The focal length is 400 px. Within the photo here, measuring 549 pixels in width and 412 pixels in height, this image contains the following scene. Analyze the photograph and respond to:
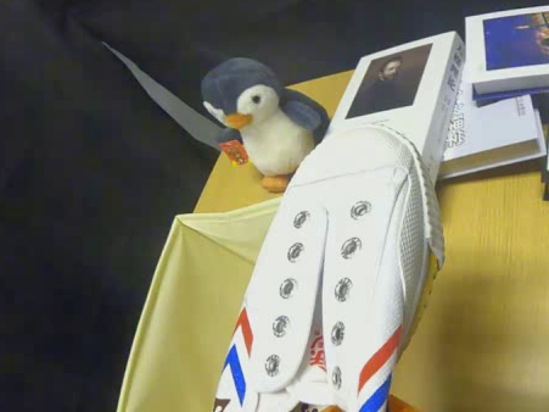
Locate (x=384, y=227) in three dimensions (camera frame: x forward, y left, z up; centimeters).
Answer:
(13.6, -3.8, -0.8)

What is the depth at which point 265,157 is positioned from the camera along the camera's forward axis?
1.901 feet

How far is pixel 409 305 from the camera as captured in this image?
0.125m

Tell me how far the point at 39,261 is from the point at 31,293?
9.4cm

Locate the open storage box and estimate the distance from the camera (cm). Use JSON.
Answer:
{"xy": [186, 337], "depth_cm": 41.4}

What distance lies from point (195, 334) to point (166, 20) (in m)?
0.821

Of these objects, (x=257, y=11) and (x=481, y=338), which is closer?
(x=481, y=338)

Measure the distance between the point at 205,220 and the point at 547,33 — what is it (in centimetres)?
46.4

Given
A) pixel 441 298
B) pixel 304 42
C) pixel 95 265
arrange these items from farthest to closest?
pixel 95 265
pixel 304 42
pixel 441 298

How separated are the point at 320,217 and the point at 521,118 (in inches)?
12.29

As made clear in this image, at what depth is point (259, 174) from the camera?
2.323 feet

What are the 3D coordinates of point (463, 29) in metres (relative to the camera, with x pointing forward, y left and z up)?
(0.611, -0.320, 0.384)

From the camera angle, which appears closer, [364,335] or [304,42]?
[364,335]

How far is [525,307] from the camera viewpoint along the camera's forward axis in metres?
0.305

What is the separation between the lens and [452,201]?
421 mm

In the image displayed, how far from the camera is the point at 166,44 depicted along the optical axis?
939 millimetres

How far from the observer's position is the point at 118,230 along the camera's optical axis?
1.064 metres

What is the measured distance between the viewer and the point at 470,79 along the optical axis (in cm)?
37.8
